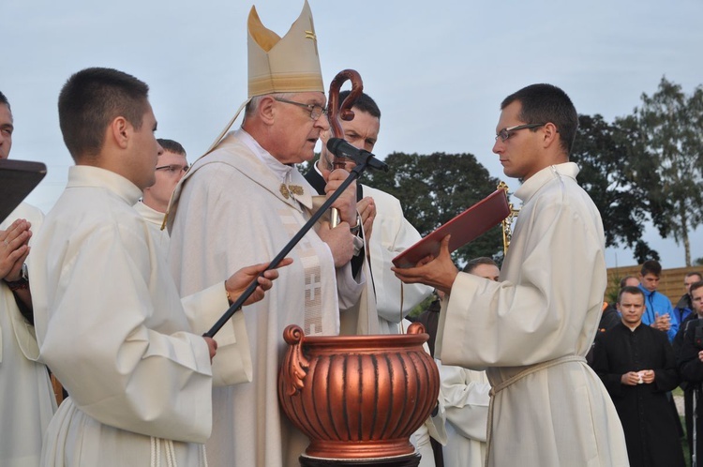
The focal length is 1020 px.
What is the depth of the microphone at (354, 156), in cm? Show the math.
Opposite edges: (328, 140), (387, 170)
Real span across the line of sight ≈ 28.1 cm
Span in the image = √((387 - 328)² + (170 - 140)²) = 66 px
Distance from the camera = focal length · real span / span in the image = 1020 · 28.1 / 66 = 434.3 cm
